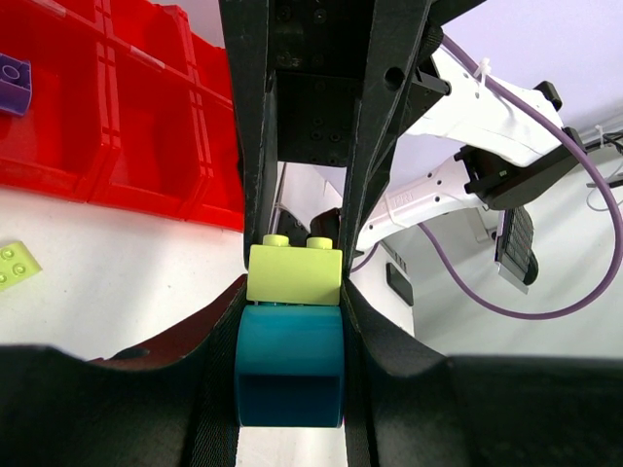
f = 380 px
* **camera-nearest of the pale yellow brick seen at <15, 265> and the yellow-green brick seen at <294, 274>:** the yellow-green brick
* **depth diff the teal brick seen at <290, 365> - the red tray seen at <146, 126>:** -41.4 cm
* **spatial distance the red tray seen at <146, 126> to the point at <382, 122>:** 46.4 cm
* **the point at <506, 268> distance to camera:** 76.3 cm
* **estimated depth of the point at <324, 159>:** 19.7 cm
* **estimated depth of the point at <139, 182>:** 47.5 cm
